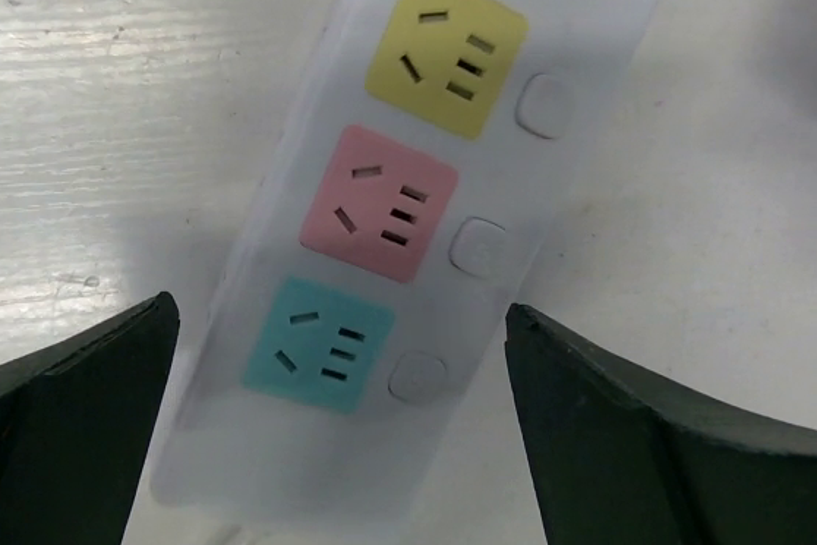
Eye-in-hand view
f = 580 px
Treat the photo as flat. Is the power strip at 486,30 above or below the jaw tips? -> The power strip at 486,30 appears above the jaw tips in the photo.
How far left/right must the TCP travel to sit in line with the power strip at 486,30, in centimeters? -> Close to 3.7 centimeters to the right.
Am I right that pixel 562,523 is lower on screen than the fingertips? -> Yes.
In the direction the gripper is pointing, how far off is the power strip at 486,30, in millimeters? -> Around 53 millimeters forward.
